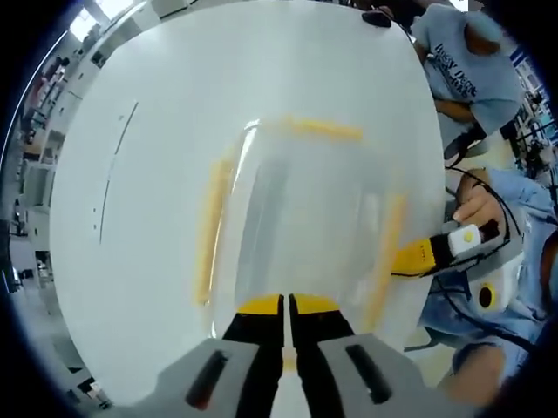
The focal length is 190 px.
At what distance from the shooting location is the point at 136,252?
210 millimetres

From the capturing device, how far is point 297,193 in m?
0.20

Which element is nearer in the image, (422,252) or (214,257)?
(422,252)

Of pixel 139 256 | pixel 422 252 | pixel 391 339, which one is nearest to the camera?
pixel 422 252

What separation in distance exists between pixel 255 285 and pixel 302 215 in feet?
0.32

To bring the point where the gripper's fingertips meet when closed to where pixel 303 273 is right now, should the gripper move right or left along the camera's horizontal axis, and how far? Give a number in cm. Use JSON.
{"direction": "right", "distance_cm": 2.5}

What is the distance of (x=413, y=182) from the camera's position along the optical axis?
19.8cm

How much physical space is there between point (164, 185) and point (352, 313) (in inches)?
11.78

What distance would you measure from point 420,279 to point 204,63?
1.628 ft

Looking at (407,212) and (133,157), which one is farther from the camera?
(133,157)

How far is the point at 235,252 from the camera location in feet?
0.66

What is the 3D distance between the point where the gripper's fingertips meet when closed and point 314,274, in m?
0.08

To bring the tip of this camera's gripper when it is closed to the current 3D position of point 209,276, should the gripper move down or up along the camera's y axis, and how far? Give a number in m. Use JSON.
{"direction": "down", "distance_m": 0.033}

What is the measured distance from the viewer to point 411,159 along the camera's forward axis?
0.658 ft

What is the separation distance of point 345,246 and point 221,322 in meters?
0.18

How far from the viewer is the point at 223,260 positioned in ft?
0.66

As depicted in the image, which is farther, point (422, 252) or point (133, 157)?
point (133, 157)

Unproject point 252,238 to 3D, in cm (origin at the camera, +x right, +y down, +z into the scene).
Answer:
(-3.5, 3.3, 20.3)

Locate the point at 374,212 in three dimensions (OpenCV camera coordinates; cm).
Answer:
(10.6, 0.5, 19.8)

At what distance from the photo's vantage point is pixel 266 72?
223 millimetres

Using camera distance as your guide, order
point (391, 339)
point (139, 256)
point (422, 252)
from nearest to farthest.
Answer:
point (422, 252), point (391, 339), point (139, 256)

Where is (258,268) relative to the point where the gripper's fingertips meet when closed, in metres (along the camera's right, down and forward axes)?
(-0.026, 0.018, 0.075)

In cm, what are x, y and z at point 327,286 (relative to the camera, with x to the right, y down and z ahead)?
(5.0, 9.0, 19.3)

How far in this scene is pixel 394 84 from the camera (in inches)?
8.34

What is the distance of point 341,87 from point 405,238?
224 millimetres

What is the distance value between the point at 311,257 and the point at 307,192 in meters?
0.07

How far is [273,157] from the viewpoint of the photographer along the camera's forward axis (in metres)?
0.21
